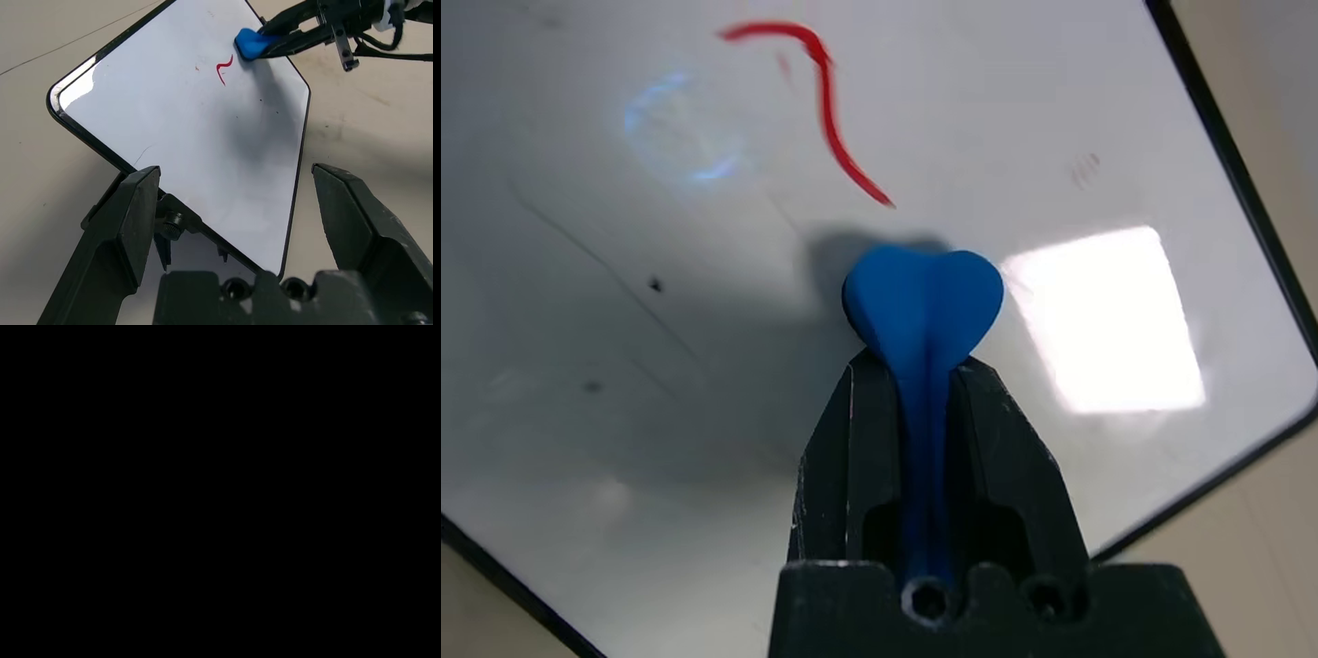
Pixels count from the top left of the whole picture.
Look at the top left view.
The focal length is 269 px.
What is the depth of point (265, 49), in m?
0.269
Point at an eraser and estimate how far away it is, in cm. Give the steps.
Location: (252, 44)
Endpoints: (244, 27), (265, 50)
Size in pixels = sqrt((265 - 244)^2 + (50 - 27)^2) = 31 px
True size ≈ 3.3 cm
Depth = focal length * true size / size in pixels = 269 * 3.3 / 31 = 28.6 cm
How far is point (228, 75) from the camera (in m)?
0.243
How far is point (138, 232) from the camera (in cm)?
9.0
